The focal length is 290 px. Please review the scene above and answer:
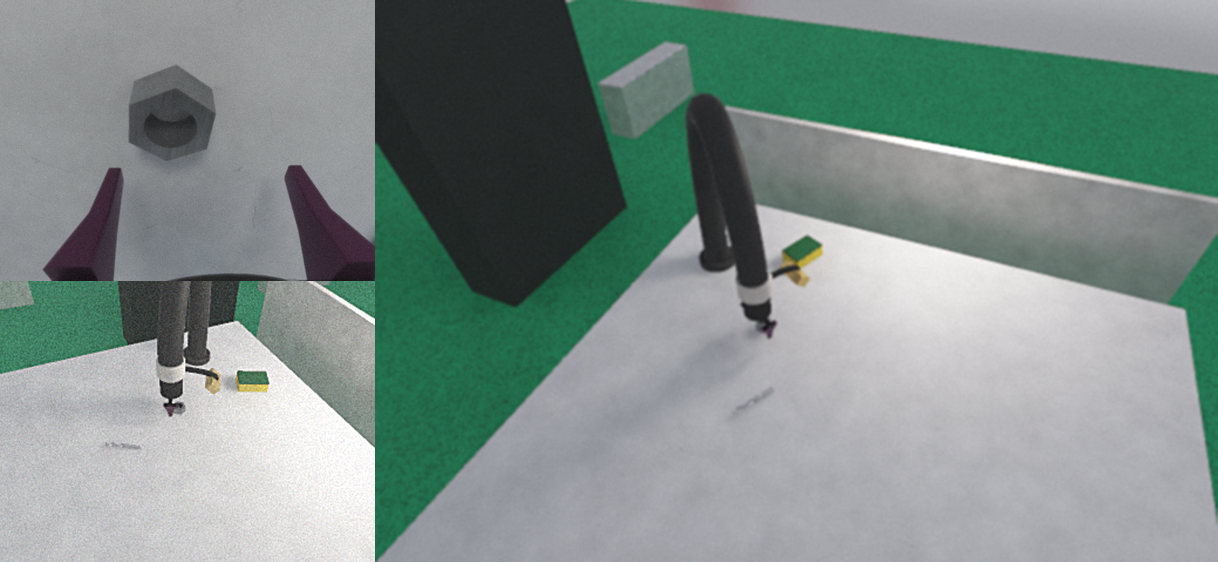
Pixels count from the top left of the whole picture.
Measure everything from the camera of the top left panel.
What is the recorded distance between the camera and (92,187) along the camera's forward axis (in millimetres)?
162

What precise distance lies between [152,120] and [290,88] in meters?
0.059

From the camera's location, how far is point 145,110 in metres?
0.106

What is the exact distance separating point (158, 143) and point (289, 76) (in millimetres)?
59

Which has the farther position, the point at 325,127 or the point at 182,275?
the point at 182,275

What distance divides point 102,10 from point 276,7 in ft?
0.193

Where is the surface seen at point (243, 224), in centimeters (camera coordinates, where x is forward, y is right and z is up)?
(19.2, 3.7, -5.6)

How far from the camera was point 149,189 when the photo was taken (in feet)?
0.540

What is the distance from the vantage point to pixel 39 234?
0.196 metres

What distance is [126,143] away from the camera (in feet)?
0.461

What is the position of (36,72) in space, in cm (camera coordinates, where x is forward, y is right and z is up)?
(11.3, -5.9, 2.7)

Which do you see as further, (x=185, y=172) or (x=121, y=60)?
(x=185, y=172)

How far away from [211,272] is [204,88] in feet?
0.594

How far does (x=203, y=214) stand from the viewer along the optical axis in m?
0.183

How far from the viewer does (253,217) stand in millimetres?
187

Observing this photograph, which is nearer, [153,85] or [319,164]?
[153,85]

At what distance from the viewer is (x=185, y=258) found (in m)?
0.223
